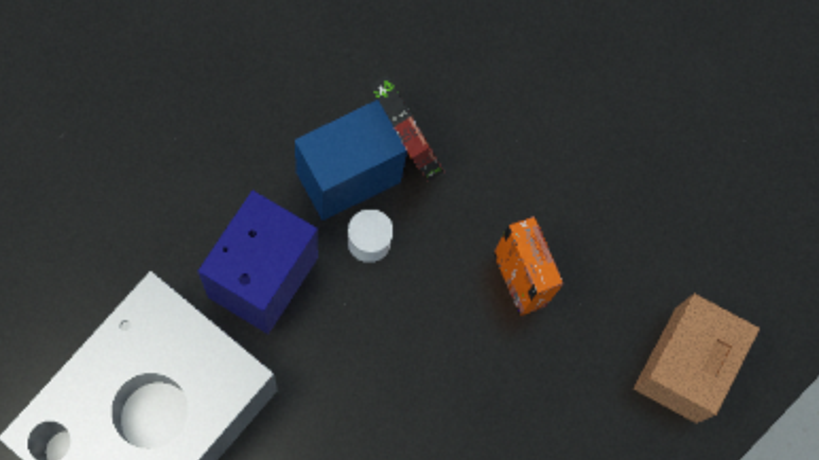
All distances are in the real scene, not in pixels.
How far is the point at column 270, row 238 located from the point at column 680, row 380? ~29.5 centimeters.
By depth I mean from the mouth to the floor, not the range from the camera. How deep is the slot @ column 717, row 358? ~0.6 centimeters.
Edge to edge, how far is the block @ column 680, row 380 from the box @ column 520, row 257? ~8.3 centimeters.
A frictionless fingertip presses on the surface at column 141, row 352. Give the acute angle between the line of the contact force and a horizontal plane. ~90°.
